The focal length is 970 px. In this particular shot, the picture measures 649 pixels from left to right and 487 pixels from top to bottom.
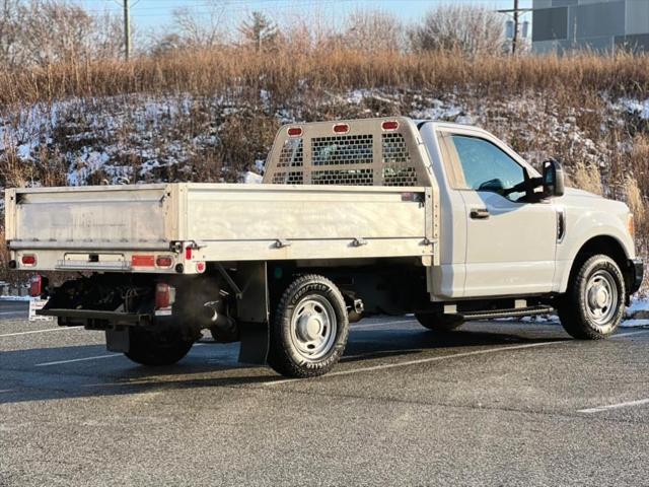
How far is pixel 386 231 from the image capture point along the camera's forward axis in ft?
27.9

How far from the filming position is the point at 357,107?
27.6m

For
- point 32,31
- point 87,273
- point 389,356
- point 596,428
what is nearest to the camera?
point 596,428

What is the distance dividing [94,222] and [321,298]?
202 cm

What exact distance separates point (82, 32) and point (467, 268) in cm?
2904

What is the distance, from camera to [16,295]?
1748cm

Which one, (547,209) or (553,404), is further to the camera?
(547,209)

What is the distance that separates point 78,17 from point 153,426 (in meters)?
33.8

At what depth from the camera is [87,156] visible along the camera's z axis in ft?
88.1

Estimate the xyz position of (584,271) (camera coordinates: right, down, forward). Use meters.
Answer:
(2.79, 0.30, 10.42)

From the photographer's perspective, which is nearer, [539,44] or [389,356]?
[389,356]

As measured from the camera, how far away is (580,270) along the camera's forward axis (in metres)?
10.5

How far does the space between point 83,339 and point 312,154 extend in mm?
3685

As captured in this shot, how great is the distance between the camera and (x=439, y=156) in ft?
30.7

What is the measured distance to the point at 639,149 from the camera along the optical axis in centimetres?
2420

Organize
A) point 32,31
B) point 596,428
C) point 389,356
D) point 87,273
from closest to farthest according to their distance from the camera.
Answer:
1. point 596,428
2. point 87,273
3. point 389,356
4. point 32,31

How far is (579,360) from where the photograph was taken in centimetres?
916

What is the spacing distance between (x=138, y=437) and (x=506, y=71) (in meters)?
24.9

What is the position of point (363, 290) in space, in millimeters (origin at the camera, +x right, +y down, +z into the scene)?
(369, 446, 9172)

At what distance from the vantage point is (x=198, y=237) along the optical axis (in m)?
7.27

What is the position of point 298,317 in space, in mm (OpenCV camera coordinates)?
(-219, 624, 8234)

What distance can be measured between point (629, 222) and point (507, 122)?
16.6 m

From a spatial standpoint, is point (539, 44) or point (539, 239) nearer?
point (539, 239)
